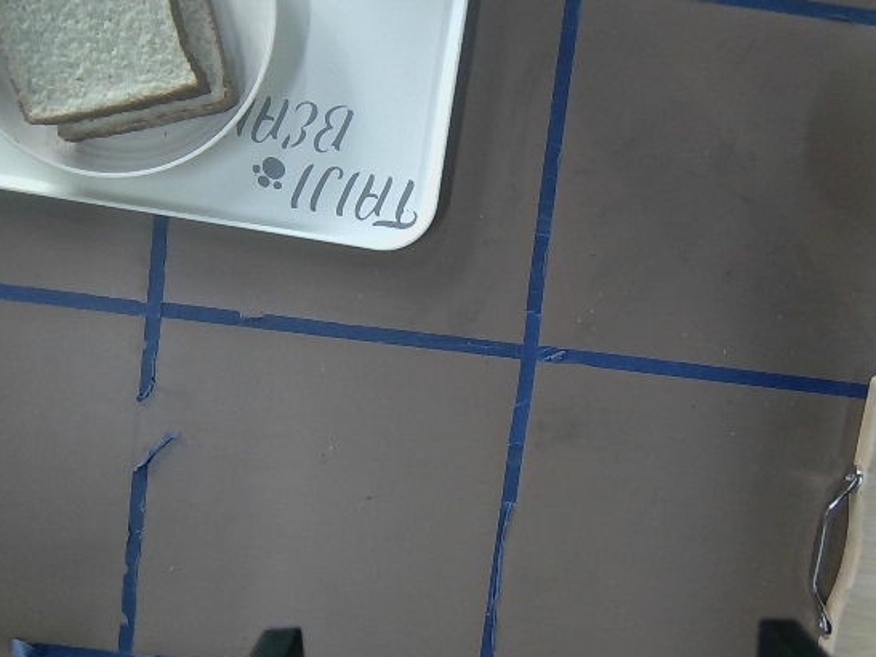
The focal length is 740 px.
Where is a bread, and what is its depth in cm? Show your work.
Pixel: (92, 52)
Edge pixels: (6, 59), (175, 24)
Apparent size = sqrt((175 - 6)**2 + (59 - 24)**2) = 173 px
Physical size ~ 9.9 cm
Distance = focal length * physical size / apparent size = 740 * 9.9 / 173 = 42.3 cm
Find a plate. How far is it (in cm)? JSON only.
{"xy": [249, 55], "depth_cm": 46.5}
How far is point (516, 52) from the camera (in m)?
0.467
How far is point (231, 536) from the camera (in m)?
0.490
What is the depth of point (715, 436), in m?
0.494
